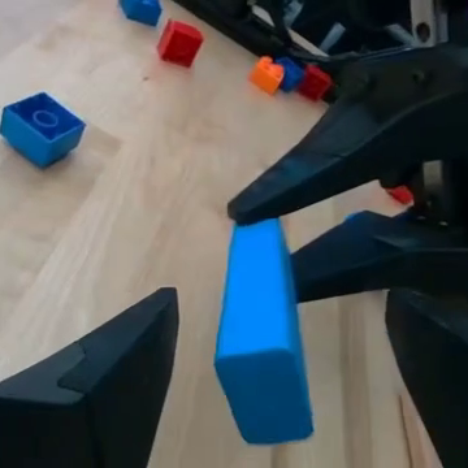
Q: Swiping the small blue cube seen at (42,129) toward the gripper: left or right, from the camera's view?
A: Right
Q: With the gripper at the image centre, which of its sides is less likely to bump the small blue cube seen at (42,129), left or right?
A: Right
Q: Scanning this photo from bottom to top, which of the small blue block seen at (258,362) or the small blue cube seen at (42,129) do you reach last?
A: The small blue cube
